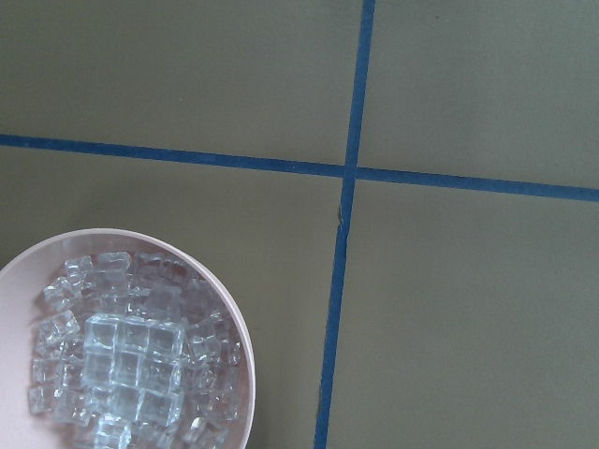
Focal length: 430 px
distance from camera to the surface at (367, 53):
36.4 cm
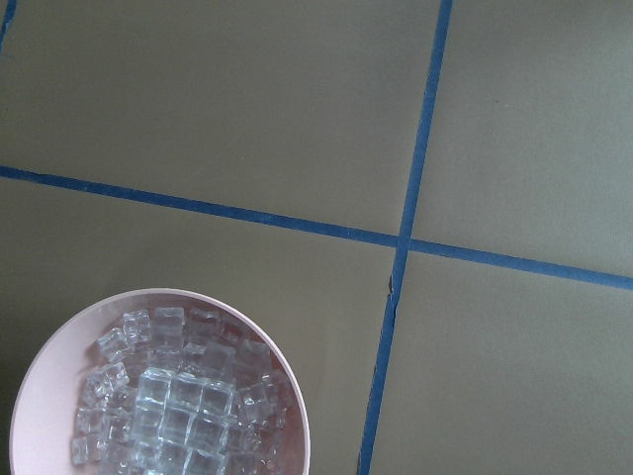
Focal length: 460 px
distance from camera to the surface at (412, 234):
39.3 cm
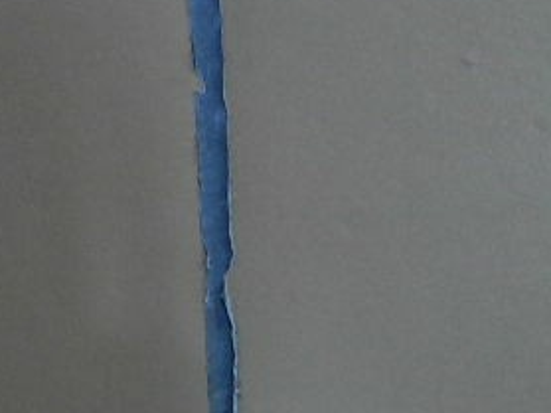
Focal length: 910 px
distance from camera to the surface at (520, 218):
28.3 cm
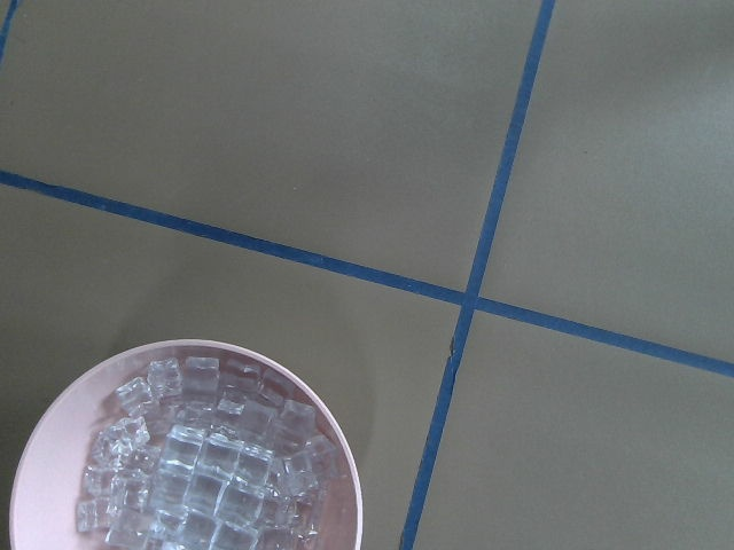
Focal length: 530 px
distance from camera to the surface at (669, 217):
41.1 cm
